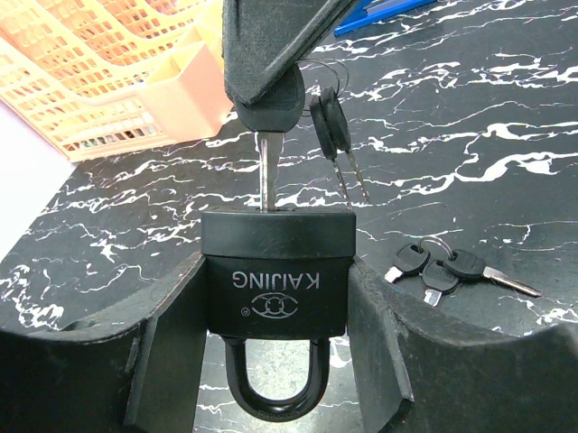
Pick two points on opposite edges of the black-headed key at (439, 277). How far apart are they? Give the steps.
Physical span ≈ 2.2 cm
Endpoints: (424, 292), (448, 269)
Span in the image = √((448 − 424)² + (292 − 269)²) = 33 px
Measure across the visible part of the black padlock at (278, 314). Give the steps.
Physical span ≈ 5.0 cm
Endpoints: (209, 314), (346, 314)
Span in the image = 346 − 209 = 137 px
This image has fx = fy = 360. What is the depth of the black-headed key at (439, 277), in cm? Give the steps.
Depth = focal length × physical span / span in the image = 360 × 2.2 / 33 = 24.0 cm
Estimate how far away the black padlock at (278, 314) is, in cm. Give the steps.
Depth = focal length × physical span / span in the image = 360 × 5.0 / 137 = 13.1 cm
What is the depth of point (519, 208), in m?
0.238
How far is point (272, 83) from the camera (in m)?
0.123
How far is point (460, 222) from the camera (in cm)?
24.9
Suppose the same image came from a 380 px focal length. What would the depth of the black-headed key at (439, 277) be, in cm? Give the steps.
Depth = focal length × physical span / span in the image = 380 × 2.2 / 33 = 25.3 cm
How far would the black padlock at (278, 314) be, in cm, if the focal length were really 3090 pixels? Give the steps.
Depth = focal length × physical span / span in the image = 3090 × 5.0 / 137 = 112.8 cm
